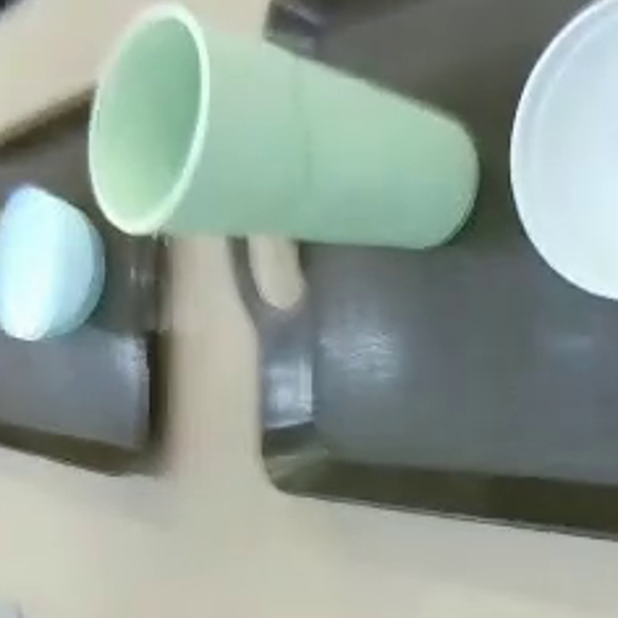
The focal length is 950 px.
Question: Looking at the picture, what's the actual width of the pale green tumbler at pixel (x=226, y=134)?
Answer: I'd put it at 7.4 centimetres.

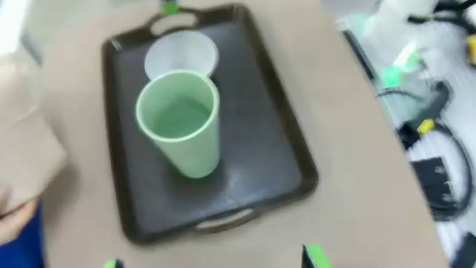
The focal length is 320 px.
Question: Looking at the picture, what's the actual width of the dark tray at pixel (x=265, y=170)?
Answer: I'd put it at 28.5 centimetres.

